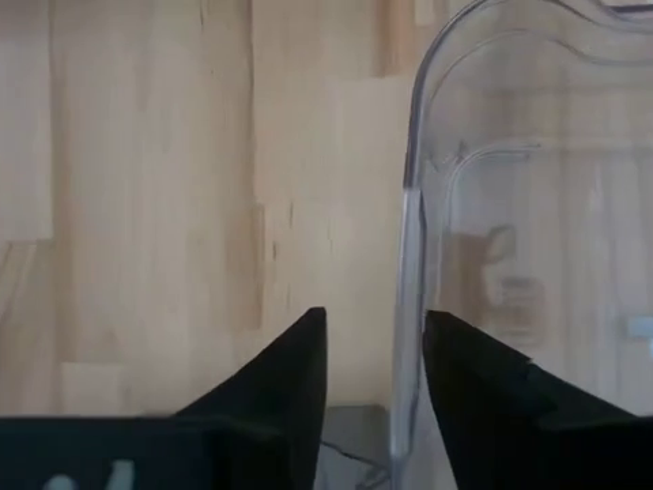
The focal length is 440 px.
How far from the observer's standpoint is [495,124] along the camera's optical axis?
0.740ft

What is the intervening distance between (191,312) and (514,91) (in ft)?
0.71

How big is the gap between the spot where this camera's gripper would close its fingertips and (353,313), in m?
0.13

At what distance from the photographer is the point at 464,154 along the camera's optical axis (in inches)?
8.99

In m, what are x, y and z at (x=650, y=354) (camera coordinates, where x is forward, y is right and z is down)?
(0.205, 0.157, 0.053)

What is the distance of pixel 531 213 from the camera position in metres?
0.22

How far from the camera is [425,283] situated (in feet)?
0.75

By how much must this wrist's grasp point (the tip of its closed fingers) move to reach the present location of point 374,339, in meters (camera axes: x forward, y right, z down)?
(0.128, 0.012, 0.032)

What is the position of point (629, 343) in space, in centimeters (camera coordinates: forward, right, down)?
(20.7, 14.7, 4.8)

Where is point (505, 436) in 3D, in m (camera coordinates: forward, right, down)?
(0.065, 0.027, 0.029)

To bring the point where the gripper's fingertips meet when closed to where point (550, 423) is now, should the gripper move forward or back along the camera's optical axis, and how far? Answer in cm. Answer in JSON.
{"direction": "back", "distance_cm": 5.4}

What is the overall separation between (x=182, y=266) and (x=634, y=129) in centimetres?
25.3

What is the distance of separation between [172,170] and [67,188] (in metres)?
0.07

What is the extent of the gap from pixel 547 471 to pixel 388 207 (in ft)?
0.62

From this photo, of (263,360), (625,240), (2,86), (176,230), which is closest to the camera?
(263,360)

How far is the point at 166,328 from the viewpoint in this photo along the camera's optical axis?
0.26 m

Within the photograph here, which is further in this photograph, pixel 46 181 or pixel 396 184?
pixel 46 181

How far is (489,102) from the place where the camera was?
8.93 inches

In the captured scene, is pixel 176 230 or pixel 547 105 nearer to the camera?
pixel 547 105

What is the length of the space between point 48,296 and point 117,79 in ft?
0.47

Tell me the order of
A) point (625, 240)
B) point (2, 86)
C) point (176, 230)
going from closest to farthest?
point (625, 240) < point (176, 230) < point (2, 86)

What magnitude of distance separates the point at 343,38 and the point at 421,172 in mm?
88

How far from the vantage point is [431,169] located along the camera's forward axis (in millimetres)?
232

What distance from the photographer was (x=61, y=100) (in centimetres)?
28.4

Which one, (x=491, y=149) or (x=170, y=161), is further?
(x=170, y=161)

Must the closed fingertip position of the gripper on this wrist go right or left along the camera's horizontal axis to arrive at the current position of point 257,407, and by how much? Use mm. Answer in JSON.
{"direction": "left", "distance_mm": 23}

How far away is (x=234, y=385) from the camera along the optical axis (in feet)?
0.22
